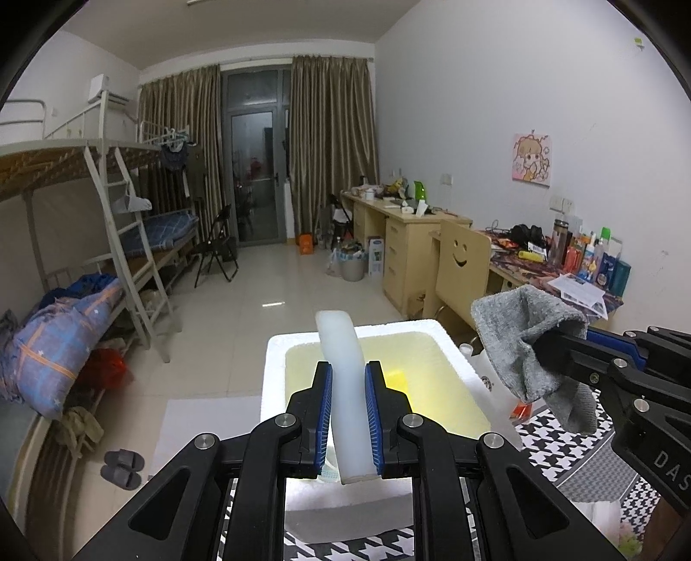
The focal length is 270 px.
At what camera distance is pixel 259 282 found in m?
2.554

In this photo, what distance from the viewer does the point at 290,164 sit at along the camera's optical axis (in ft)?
10.088

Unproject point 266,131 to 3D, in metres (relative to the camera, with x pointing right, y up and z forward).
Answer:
(-1.085, 2.278, 2.939)

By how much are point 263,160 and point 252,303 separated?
7.122 feet

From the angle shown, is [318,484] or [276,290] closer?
[318,484]

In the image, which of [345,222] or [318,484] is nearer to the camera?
[318,484]

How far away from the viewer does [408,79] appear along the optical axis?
6.725 feet

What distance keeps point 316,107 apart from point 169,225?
7.713ft

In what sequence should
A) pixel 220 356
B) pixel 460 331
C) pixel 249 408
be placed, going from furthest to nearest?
pixel 460 331
pixel 220 356
pixel 249 408

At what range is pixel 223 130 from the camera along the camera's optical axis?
271.4cm

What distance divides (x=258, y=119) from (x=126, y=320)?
294.0cm

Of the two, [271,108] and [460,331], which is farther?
[271,108]

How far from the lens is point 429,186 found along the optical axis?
7.352 ft

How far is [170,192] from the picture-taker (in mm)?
2756

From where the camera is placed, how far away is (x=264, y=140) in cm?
299.3

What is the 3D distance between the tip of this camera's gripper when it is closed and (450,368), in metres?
0.129

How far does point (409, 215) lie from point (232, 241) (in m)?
2.284

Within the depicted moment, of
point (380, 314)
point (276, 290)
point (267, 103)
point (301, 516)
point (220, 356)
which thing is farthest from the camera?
point (267, 103)

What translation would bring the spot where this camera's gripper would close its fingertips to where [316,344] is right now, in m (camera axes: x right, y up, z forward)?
(-0.029, -0.007, 0.119)

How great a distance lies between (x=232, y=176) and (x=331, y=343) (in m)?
3.738

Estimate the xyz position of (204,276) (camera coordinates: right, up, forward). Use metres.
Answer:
(-1.610, 0.272, 2.680)

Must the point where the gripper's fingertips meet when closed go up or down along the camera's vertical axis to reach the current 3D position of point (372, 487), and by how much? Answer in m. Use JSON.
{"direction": "down", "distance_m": 0.072}

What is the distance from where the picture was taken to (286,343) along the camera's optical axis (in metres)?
0.248

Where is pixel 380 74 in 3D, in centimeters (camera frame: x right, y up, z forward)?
(44.0, 302.2, 257.6)

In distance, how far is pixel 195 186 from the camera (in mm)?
2606

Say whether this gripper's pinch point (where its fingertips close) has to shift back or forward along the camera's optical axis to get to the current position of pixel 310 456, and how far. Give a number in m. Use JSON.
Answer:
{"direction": "back", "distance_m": 0.062}

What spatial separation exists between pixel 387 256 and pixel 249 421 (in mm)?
1862
